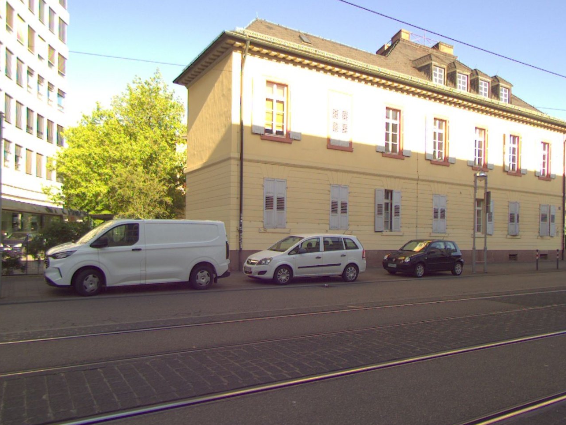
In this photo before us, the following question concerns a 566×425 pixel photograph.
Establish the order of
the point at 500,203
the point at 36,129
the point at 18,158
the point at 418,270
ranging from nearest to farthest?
the point at 418,270 → the point at 500,203 → the point at 18,158 → the point at 36,129

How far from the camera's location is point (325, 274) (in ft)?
52.3

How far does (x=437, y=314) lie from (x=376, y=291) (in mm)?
4182

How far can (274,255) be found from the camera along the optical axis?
45.7 ft

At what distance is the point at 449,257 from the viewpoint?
59.8 ft

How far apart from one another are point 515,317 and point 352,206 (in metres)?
13.6

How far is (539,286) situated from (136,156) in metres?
22.3

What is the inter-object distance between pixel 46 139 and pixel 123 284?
32.1 metres

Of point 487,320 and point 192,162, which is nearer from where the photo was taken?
point 487,320

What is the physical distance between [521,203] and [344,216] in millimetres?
14818

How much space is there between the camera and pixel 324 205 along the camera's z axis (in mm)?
20057

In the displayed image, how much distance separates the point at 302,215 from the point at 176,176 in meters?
14.4

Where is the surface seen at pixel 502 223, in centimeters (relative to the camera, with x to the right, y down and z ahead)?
(1363, 68, 2760)

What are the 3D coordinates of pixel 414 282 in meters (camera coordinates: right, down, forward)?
(4.29, 2.19, 14.29)

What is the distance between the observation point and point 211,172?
19.0 meters

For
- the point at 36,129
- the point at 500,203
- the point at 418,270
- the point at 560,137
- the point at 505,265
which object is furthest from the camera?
the point at 36,129

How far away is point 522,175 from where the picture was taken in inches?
1132

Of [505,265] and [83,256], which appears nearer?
[83,256]

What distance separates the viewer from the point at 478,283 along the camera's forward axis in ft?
46.4

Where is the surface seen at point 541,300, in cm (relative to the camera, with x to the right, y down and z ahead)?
(568, 188, 974)

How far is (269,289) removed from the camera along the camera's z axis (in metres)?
11.9

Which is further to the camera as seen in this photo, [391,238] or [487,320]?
[391,238]

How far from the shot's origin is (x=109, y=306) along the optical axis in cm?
869
